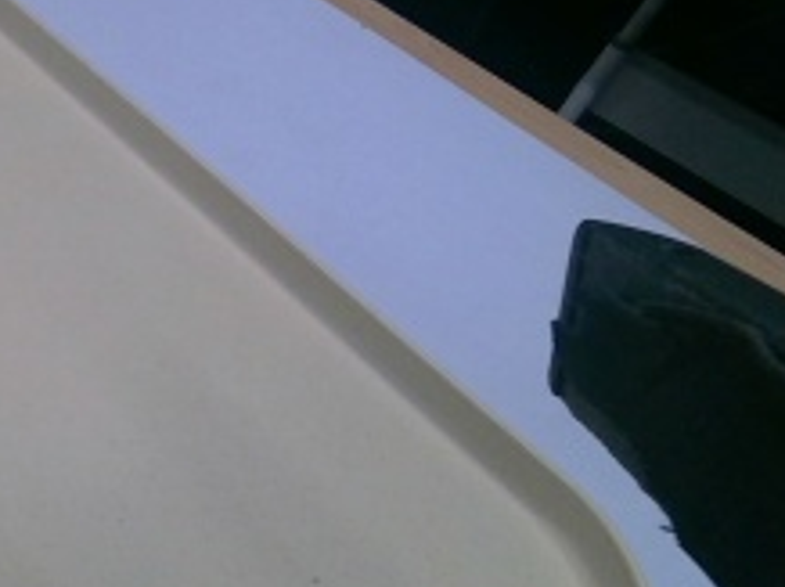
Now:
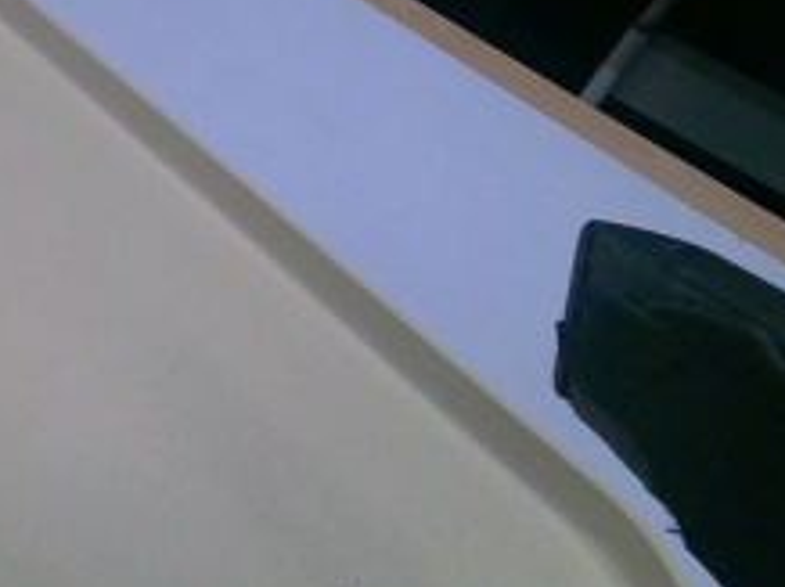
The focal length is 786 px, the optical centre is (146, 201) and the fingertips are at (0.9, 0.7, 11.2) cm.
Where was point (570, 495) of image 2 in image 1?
[538, 490]
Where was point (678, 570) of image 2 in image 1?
[638, 563]
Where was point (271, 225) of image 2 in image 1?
[256, 229]
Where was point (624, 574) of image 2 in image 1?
[588, 567]
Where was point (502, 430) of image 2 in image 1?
[474, 427]
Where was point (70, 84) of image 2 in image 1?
[62, 91]
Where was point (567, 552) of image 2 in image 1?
[534, 545]
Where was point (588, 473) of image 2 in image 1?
[557, 471]
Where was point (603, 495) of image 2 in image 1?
[571, 492]
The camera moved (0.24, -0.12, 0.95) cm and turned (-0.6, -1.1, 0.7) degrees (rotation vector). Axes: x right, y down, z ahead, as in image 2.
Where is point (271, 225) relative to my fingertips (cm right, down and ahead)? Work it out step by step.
Match in image 1: (256, 229)
Lens distortion: small
Without the rotation = (256, 229) rotated by (0.6, 1.1, -0.7) degrees = (272, 219)
Shift in y = 219 - 225 = -6 px, too small to triangulate
Depth by eye ≈ 24.4 cm
Right of the camera = (x - centre x) * depth / focal length = (271 - 146) * 24.4 / 786 = 3.9 cm
Down from the camera = (y - centre y) * depth / focal length = (225 - 201) * 24.4 / 786 = 0.7 cm
From the fingertips = (right, down, depth) - fingertips = (3.9, 0.7, 24.4) - (0.9, 0.7, 11.2) = (3.0, 0.0, 13.2) cm
Between the fingers? no
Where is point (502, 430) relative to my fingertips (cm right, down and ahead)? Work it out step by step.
Match in image 1: (474, 427)
Lens distortion: small
Without the rotation = (474, 427) rotated by (0.6, 1.1, -0.7) degrees = (494, 416)
Shift in y = 416 - 430 = -14 px
Pixels from centre = 416 - 201 = 215 px
Depth = (focal length * move down - pixels from centre * move ahead) / shift = (786 * (-0.12) - 215 * 0.95) / (-14) = (-94.32 - 204.25) / (-14) = -298.57 / (-14) = 21.3 cm
Right of the camera = (x - centre x) * depth / focal length = (502 - 146) * 21.3 / 786 = 9.6 cm
Down from the camera = (y - centre y) * depth / focal length = (430 - 201) * 21.3 / 786 = 6.2 cm
From the fingertips = (right, down, depth) - fingertips = (9.6, 6.2, 21.3) - (0.9, 0.7, 11.2) = (8.7, 5.5, 10.1) cm
Between the fingers? no
